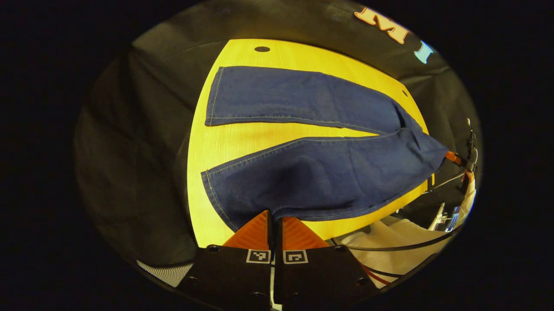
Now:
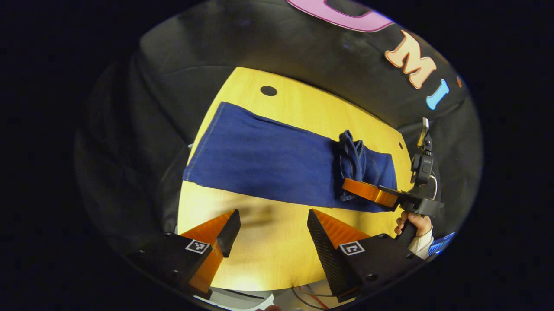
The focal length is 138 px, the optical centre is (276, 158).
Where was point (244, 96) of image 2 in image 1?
[239, 57]
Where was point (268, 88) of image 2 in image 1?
[261, 47]
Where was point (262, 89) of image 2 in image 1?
[256, 49]
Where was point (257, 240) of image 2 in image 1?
hidden
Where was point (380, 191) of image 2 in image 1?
moved
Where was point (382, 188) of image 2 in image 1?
moved
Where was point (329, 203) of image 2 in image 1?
hidden
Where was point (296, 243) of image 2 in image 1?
hidden
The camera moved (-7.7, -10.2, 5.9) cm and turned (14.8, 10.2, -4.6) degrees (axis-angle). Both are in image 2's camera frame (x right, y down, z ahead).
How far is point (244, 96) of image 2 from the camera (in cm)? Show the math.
Match in image 1: (239, 57)
Lens distortion: too large to triangulate
Depth ≈ 35.4 cm
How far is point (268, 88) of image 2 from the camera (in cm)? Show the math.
Match in image 1: (261, 47)
Lens distortion: too large to triangulate
Depth ≈ 39.9 cm
